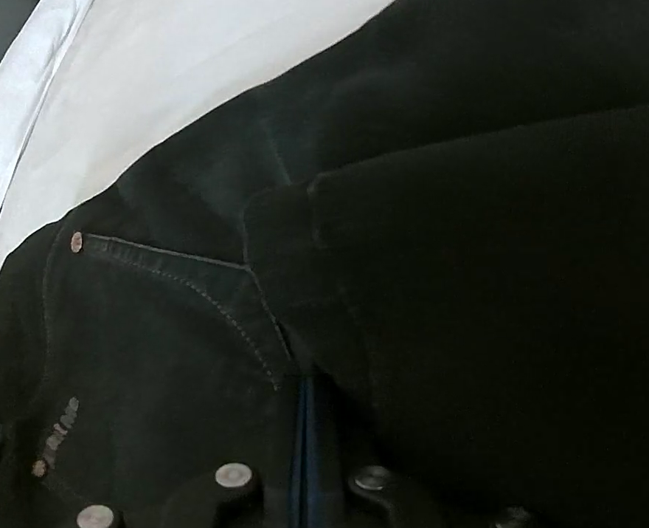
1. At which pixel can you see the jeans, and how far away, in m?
(570, 202), 0.074 meters
